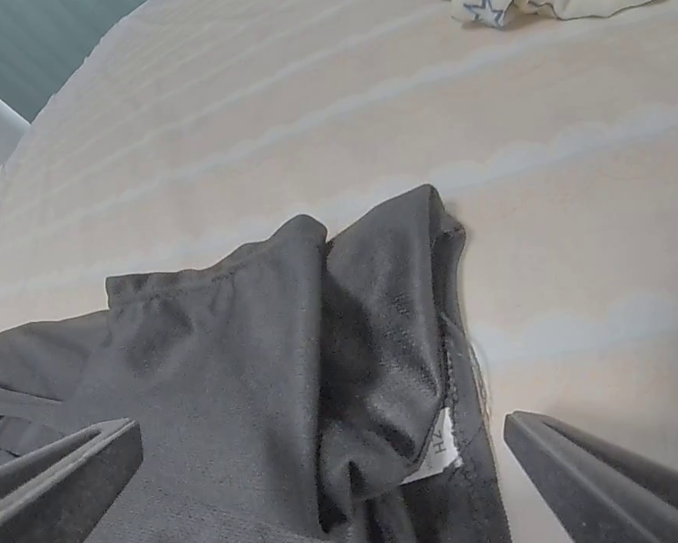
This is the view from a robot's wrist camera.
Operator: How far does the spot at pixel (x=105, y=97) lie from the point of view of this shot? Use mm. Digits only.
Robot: 565
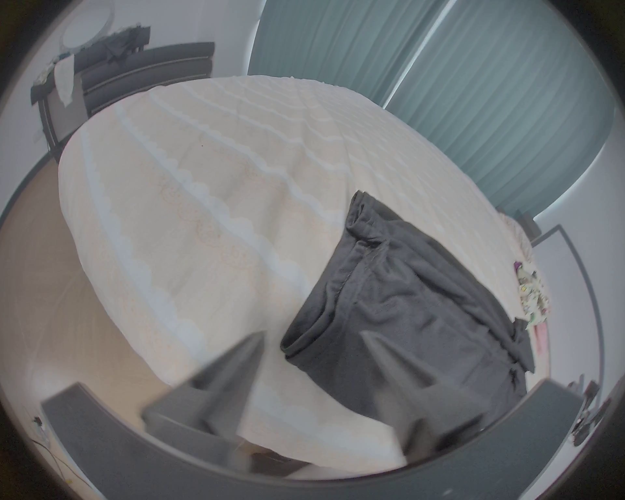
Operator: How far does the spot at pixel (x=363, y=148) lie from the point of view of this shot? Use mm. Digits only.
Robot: 290
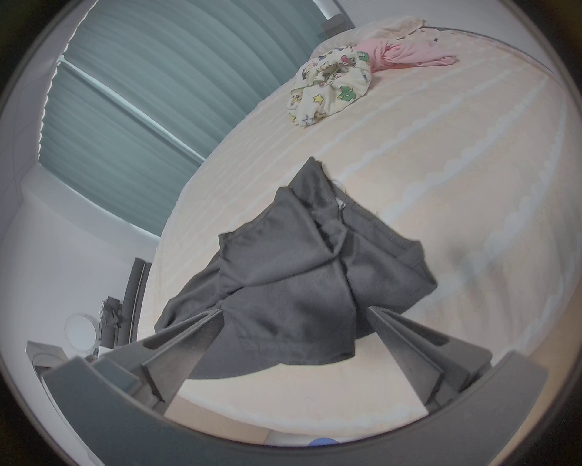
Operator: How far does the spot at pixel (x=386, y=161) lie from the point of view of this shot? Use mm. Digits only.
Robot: 149
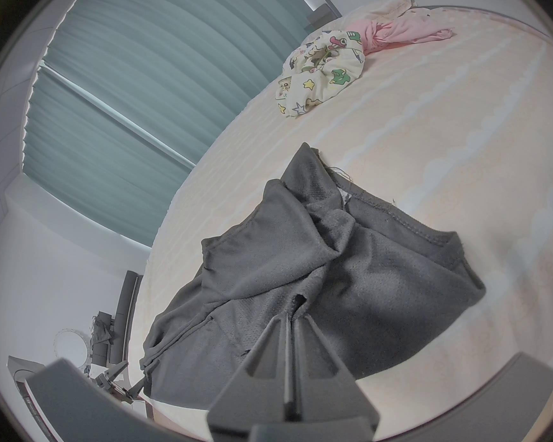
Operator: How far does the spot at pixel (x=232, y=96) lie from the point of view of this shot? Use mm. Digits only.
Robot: 1234
